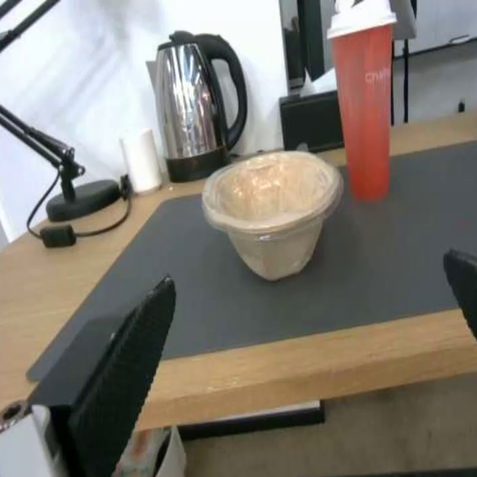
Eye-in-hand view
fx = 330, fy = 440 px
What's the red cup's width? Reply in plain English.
Something like 66 mm.
